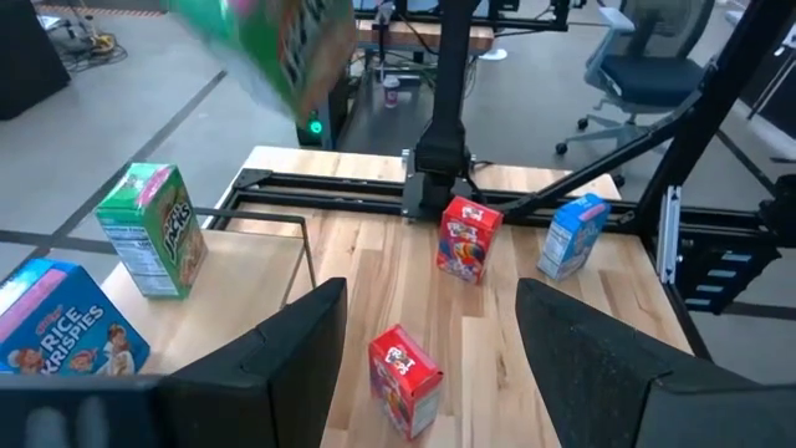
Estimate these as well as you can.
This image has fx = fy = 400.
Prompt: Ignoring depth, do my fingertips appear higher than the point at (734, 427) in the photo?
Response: Yes

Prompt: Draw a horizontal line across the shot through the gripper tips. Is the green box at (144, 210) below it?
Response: No

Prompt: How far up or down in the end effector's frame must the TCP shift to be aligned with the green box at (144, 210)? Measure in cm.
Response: 4.6 centimeters down

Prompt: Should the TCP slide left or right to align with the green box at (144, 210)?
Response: Left

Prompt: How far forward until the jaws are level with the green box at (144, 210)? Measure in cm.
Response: About 22.4 centimeters

